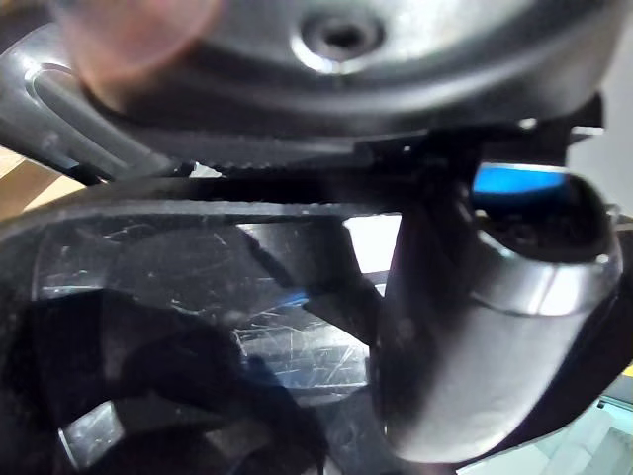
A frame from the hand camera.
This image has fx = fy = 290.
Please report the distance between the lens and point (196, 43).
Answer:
It's 41 millimetres away.
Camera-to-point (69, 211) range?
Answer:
The depth is 74 millimetres.
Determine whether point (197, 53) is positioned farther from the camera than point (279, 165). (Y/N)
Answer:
N
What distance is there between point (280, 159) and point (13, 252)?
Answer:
Just about 80 millimetres.
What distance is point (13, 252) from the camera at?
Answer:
Its depth is about 80 millimetres.
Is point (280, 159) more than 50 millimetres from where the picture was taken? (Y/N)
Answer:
Y
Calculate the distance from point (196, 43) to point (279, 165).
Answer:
Estimated: 27 millimetres.
